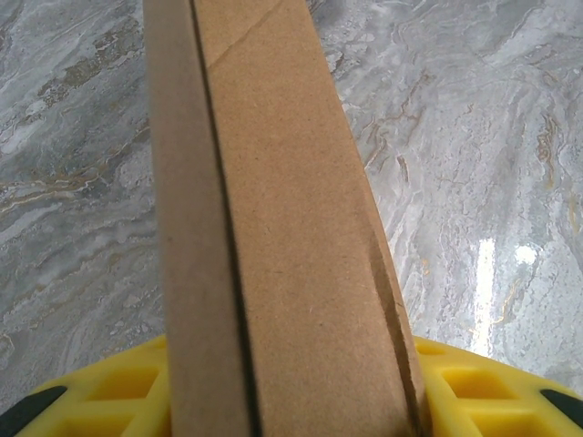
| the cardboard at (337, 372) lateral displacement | right: 0.2 inches |
